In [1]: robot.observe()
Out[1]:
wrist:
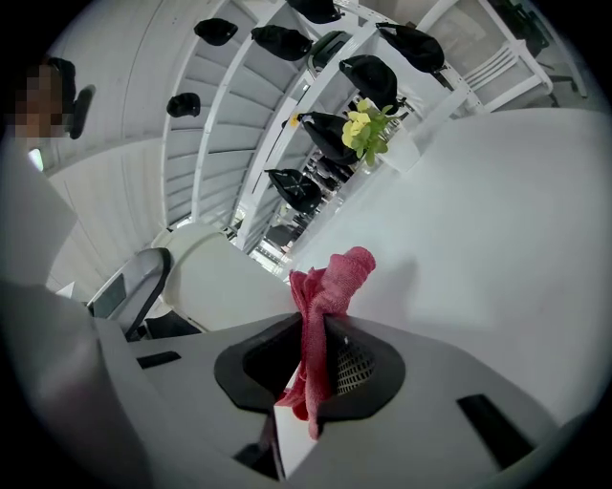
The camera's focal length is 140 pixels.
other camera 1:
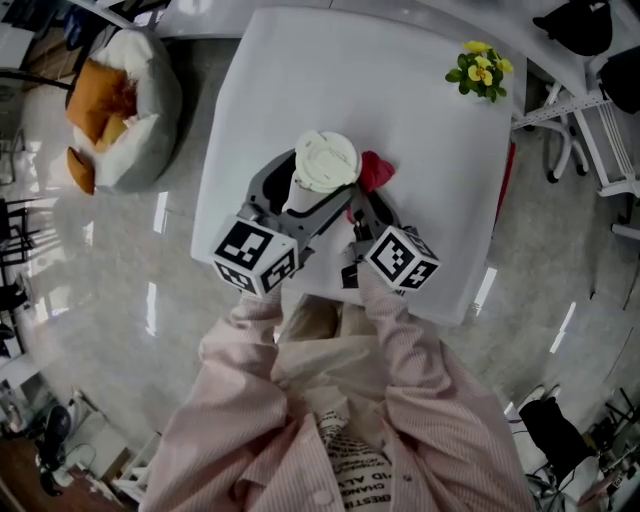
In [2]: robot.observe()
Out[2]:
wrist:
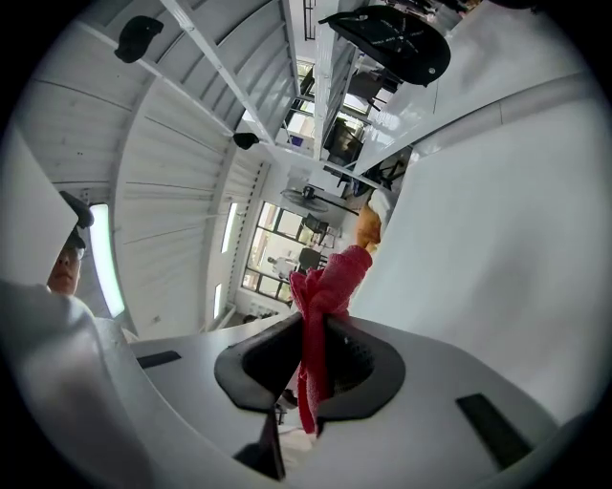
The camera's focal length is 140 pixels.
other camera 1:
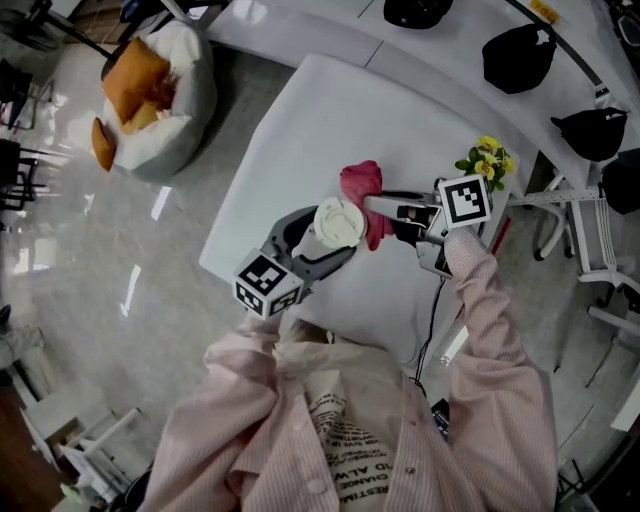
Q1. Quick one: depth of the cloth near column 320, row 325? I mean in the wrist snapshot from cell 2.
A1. Depth: 3.7 in.

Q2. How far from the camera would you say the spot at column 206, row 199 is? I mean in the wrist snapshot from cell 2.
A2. 90.7 in from the camera.

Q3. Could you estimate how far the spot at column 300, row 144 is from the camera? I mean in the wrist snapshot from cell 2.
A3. The spot at column 300, row 144 sits about 145.9 in away.

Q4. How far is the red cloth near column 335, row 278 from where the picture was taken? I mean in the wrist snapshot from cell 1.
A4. 4.1 in or so.

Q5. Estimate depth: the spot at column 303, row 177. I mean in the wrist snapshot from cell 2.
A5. Close to 154.6 in.

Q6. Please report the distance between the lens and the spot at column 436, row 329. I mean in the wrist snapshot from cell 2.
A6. Its depth is about 5.6 in.

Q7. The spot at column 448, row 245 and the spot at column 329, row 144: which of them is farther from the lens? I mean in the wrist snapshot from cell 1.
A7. It's the spot at column 329, row 144.

